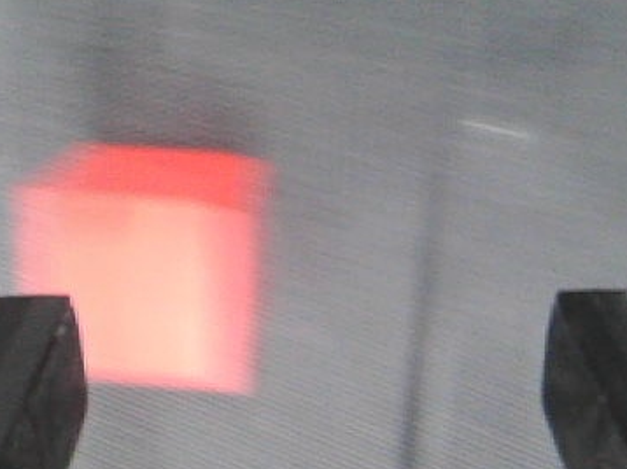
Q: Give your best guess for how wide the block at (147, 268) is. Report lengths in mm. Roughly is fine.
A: 52 mm
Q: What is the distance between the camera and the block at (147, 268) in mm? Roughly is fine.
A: 144 mm
